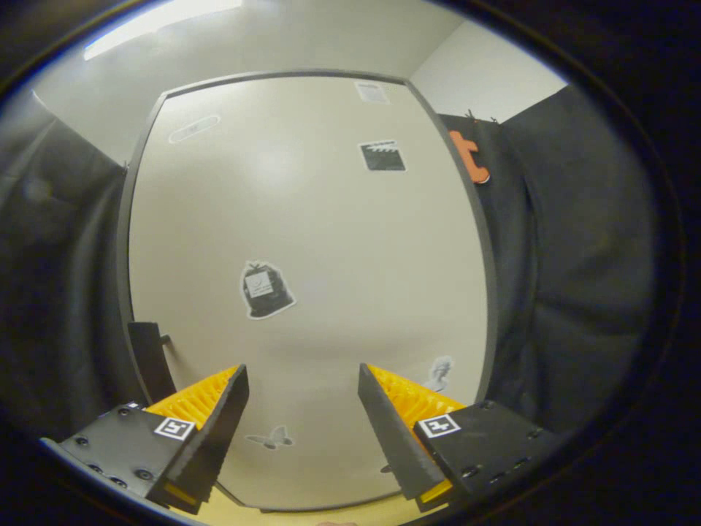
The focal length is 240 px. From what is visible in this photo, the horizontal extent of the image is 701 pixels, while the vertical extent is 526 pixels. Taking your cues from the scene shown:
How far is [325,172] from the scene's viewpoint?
0.163 meters

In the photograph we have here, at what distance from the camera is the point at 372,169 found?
172mm

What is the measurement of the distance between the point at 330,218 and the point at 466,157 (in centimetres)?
90.4

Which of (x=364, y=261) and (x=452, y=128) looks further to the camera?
(x=452, y=128)

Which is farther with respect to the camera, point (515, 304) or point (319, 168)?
point (515, 304)

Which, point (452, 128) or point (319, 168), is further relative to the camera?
point (452, 128)

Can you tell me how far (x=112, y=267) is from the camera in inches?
19.74

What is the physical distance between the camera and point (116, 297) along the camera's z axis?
492 mm

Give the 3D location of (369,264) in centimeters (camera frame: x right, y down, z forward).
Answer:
(1.3, 0.1, 16.0)

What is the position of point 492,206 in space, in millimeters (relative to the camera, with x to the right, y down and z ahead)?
(539, -242, 759)

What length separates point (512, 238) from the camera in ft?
2.441

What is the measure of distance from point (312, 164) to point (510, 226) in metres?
0.868

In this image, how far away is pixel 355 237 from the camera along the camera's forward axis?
0.528 ft

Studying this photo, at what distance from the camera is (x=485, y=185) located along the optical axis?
2.518ft

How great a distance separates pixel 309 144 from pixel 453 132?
952 millimetres

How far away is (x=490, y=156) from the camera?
77.8 cm

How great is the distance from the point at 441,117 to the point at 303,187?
3.472 ft
